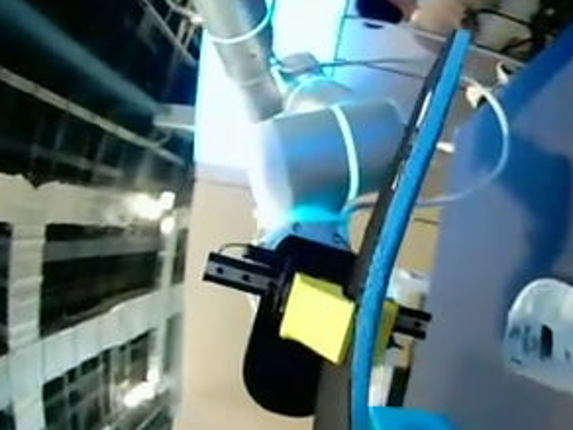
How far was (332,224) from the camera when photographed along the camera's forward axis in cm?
40.3

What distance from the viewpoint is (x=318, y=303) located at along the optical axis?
15.4cm

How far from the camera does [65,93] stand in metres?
4.65

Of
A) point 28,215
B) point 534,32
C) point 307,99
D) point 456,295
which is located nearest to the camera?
point 307,99

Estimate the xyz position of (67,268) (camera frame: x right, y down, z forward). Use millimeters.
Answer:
(-3064, 573, 5163)

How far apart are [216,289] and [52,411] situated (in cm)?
426.5

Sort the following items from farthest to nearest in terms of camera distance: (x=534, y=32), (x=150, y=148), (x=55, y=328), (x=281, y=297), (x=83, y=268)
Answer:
(x=150, y=148), (x=83, y=268), (x=55, y=328), (x=534, y=32), (x=281, y=297)

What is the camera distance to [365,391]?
0.10 metres

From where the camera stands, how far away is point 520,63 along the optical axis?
1711 millimetres

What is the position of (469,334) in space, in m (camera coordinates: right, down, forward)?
(0.306, 0.198, 0.626)

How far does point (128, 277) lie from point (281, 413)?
6829 mm

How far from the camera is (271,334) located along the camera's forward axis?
0.805ft

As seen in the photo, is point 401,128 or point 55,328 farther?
point 55,328

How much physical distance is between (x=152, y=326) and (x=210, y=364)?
16.209ft

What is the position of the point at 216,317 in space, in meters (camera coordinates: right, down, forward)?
(-0.451, 0.620, 2.537)

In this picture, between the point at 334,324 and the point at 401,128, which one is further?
the point at 401,128

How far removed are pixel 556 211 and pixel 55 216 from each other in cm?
560.4

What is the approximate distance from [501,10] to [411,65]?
1.966 feet

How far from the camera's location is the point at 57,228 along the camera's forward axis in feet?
16.24

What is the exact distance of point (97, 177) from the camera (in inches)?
220.29

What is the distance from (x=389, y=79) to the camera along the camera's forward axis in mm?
2122

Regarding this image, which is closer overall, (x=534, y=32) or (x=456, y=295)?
(x=456, y=295)

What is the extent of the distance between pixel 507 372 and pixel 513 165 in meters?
0.34
